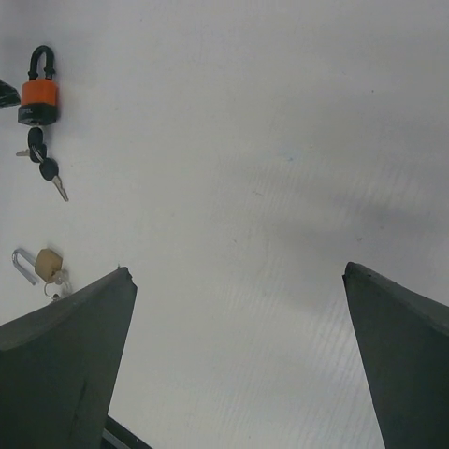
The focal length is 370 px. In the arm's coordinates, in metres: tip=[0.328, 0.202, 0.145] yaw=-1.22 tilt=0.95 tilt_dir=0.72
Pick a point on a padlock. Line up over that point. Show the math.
Padlock: at (38, 109)
Going straight down, the gripper lands at: (322, 249)
Gap right in the image: about -0.282 m
Gap up in the image: about 0.134 m
Image right, in the arm's axes = (cos(yaw), sin(yaw)) = (cos(-1.22), sin(-1.22)) = (0.344, -0.939)
Image up, in the arm's axes = (-sin(yaw), cos(yaw)) = (0.939, 0.344)
Move = gap right * image right + gap up * image up = -0.282 * (0.344, -0.939) + 0.134 * (0.939, 0.344) = (0.029, 0.311) m
New position = tip + move = (0.328, 0.202) + (0.029, 0.311) = (0.357, 0.513) m
Length of the move = sqrt(0.029^2 + 0.311^2) = 0.312 m
Lined up to begin with (within 0.02 m)? 0.312 >= 0.02, so no
